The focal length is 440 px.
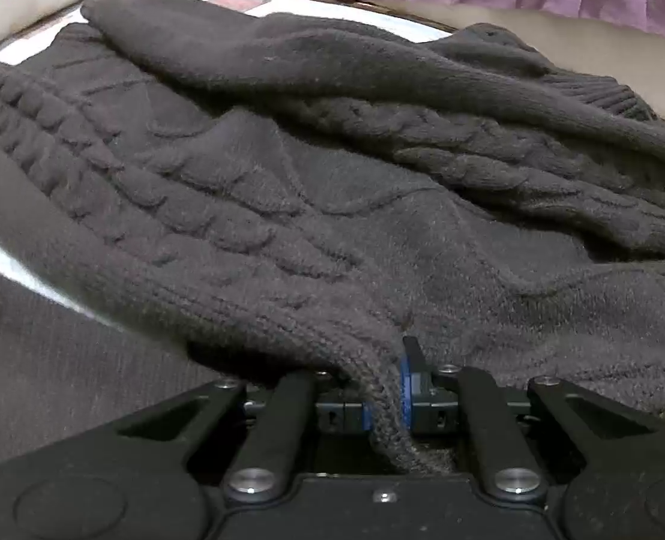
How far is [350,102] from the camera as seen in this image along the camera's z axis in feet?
0.66

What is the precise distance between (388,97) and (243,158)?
2.86 inches

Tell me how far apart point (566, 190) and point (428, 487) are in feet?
0.55

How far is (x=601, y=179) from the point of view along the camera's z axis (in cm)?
18.7

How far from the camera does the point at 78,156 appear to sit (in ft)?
0.64

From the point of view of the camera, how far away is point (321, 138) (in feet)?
0.68

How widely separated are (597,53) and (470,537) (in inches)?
18.36

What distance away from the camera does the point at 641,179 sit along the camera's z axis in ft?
0.60

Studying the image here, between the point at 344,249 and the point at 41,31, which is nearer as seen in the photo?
the point at 344,249

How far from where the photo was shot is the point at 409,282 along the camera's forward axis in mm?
158

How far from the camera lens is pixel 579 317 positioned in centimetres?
15.1

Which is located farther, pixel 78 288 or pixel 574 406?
pixel 78 288

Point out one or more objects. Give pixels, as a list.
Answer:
- dark grey cable-knit sweater (391, 171)

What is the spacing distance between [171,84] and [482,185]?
200mm

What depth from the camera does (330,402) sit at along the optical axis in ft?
0.32

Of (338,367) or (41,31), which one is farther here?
(41,31)

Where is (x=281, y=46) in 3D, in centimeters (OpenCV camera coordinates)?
(-2.9, -11.4, 20.9)

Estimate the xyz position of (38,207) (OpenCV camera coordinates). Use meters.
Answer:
(-0.133, -0.026, 0.169)
